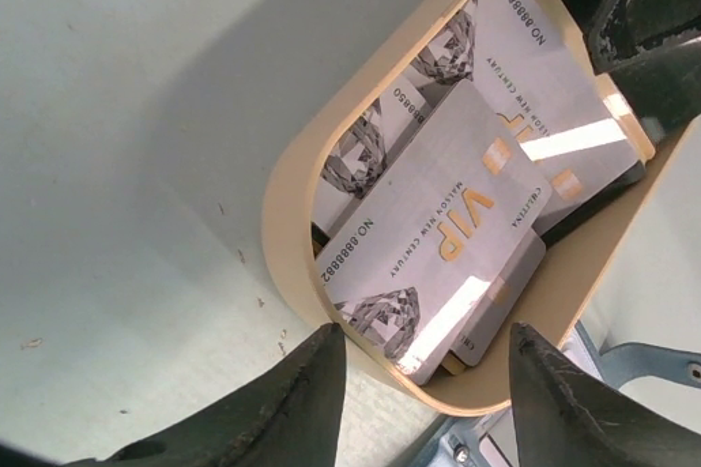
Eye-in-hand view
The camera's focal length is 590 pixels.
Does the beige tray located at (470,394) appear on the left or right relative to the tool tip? right
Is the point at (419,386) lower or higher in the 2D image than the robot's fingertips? lower
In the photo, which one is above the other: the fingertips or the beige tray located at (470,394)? the fingertips
